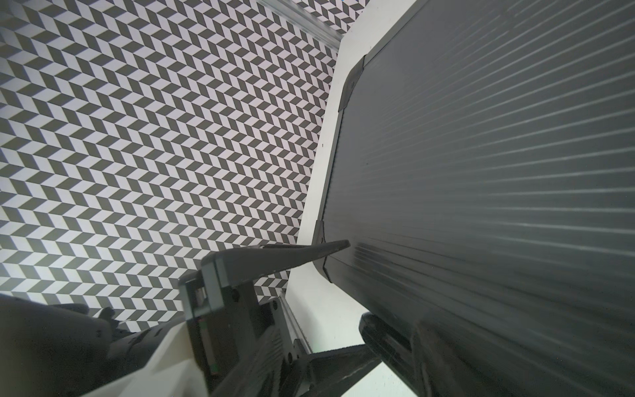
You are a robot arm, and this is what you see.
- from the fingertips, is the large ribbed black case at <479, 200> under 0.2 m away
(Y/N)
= Y
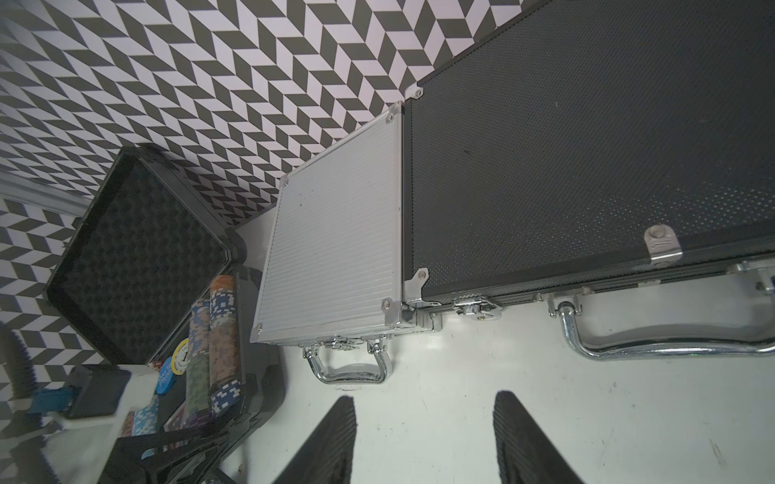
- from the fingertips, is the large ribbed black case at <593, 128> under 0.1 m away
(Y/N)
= N
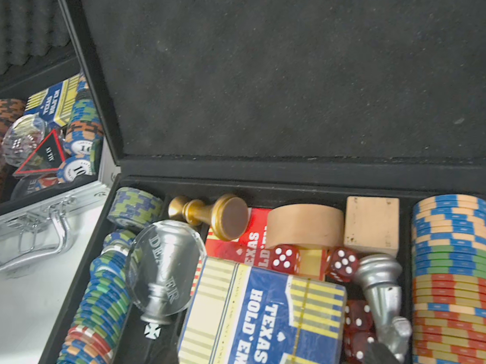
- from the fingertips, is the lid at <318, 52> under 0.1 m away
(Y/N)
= N
